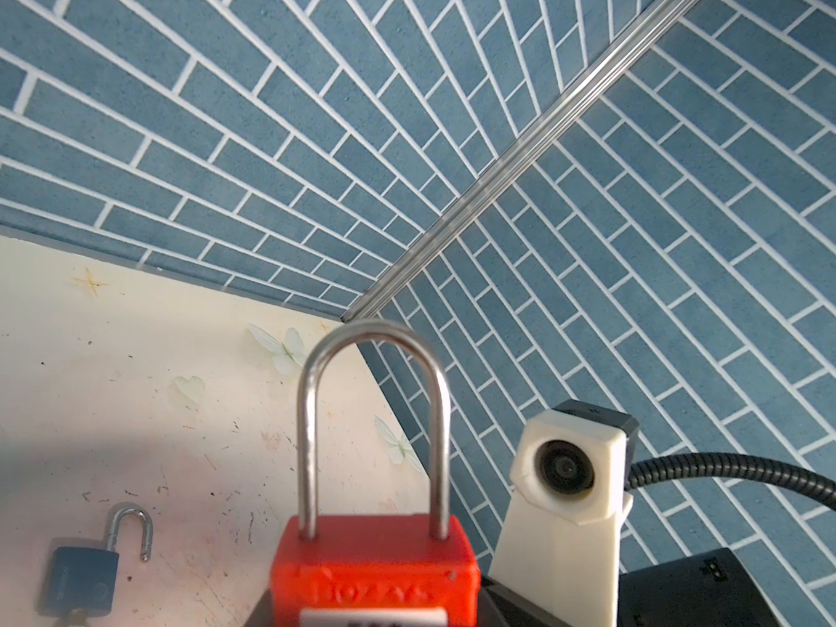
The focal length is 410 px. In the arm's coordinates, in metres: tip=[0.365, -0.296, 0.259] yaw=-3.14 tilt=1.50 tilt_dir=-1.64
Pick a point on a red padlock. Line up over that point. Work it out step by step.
Red padlock: pixel (375, 581)
Going straight down, the gripper lands at: (366, 606)
Error right in the image ≈ -0.014 m, after correcting for the viewing angle (in raw pixels, the point is right of the landing spot)
Error up in the image ≈ -0.008 m, after correcting for the viewing angle (in raw pixels, the point is above the landing spot)
Image right, in the arm's axes = (cos(yaw), sin(yaw)) = (cos(-3.14), sin(-3.14)) = (-1.000, -0.002)
Image up, in the arm's axes = (-sin(yaw), cos(yaw)) = (0.002, -1.000)
Move = error right × image right + error up × image up = -0.014 × (-1.000, -0.002) + (-0.008) × (0.002, -1.000) = (0.014, 0.008) m
New position = tip + move = (0.365, -0.296) + (0.014, 0.008) = (0.379, -0.288) m
Length of the move = √(0.014² + 0.008²) = 0.016 m
Lined up to begin with (within 0.02 m)? 0.016 < 0.02, so yes
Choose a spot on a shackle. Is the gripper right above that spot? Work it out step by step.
Shackle: pixel (306, 435)
Going straight down, the gripper lands at: (366, 606)
Error right in the image ≈ -0.031 m
Error up in the image ≈ 0.019 m
Image right, in the arm's axes = (cos(yaw), sin(yaw)) = (cos(-3.14), sin(-3.14)) = (-1.000, -0.002)
Image up, in the arm's axes = (-sin(yaw), cos(yaw)) = (0.002, -1.000)
Move = error right × image right + error up × image up = -0.031 × (-1.000, -0.002) + 0.019 × (0.002, -1.000) = (0.031, -0.019) m
New position = tip + move = (0.365, -0.296) + (0.031, -0.019) = (0.396, -0.315) m
Length of the move = √(0.031² + (-0.019)²) = 0.036 m
Lined up (within 0.02 m)? 0.036 ≥ 0.02, so no
